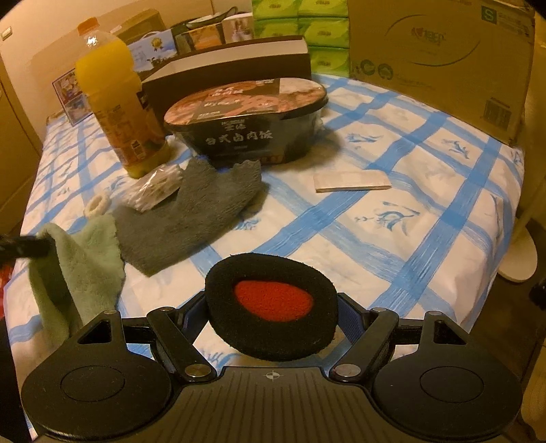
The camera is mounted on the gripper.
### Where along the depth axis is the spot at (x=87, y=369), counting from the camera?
5.1 cm.

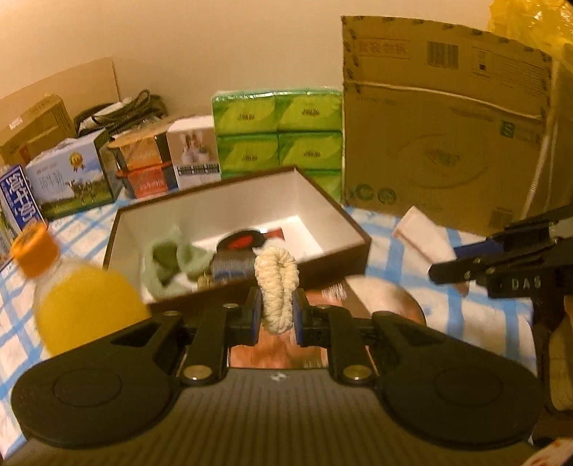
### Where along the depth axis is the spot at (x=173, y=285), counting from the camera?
41.5 cm.

